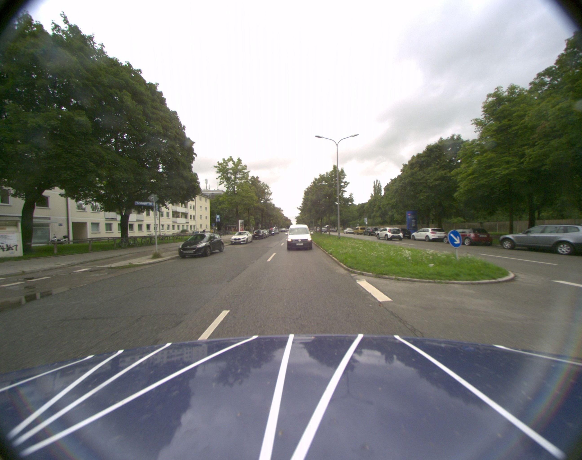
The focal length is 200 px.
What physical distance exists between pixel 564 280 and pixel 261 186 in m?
41.7

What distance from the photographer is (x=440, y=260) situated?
6.72 meters

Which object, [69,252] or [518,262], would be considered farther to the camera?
[69,252]

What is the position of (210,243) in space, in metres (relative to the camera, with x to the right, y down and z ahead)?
(-5.23, 0.72, 13.12)

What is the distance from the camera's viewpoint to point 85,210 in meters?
28.2

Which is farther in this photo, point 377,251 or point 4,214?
point 4,214

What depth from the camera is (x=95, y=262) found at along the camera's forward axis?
432 inches

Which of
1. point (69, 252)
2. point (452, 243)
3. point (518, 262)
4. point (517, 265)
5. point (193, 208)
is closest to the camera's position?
point (452, 243)

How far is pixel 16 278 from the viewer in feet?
26.3

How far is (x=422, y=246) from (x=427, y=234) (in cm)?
673

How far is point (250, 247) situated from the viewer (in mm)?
18188

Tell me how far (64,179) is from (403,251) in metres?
18.0

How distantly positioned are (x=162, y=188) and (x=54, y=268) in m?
9.09

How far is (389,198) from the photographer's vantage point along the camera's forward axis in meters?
41.0

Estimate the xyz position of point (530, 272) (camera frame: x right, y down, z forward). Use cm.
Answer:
(796, 134, 681)

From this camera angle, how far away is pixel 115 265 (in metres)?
10.6

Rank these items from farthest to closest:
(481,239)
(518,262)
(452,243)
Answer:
(481,239) > (518,262) > (452,243)

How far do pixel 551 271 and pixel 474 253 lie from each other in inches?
216

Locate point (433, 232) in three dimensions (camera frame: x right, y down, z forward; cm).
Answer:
(1451, 4, 2099)

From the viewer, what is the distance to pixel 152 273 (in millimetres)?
8640

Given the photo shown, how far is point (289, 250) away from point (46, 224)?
1172 inches

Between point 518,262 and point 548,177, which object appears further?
point 548,177

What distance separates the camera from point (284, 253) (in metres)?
13.4
